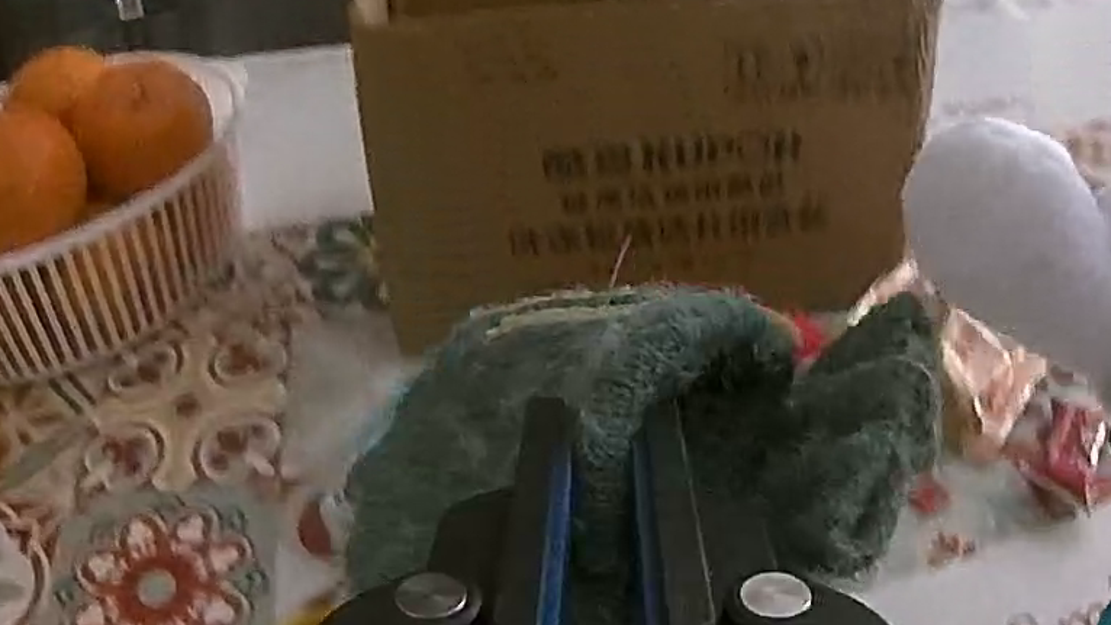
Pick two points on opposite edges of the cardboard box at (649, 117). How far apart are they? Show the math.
True size ≈ 22.4 cm
Opposite edges: (366, 145), (929, 90)
Size in pixels = sqrt((929 - 366)^2 + (145 - 90)^2) = 566 px
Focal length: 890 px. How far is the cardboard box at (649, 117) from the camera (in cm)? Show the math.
Depth = focal length * true size / size in pixels = 890 * 22.4 / 566 = 35.2 cm
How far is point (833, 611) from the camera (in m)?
0.070
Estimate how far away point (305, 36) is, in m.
0.735
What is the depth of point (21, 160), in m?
0.324
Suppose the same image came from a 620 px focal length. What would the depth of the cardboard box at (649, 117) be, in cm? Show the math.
Depth = focal length * true size / size in pixels = 620 * 22.4 / 566 = 24.5 cm
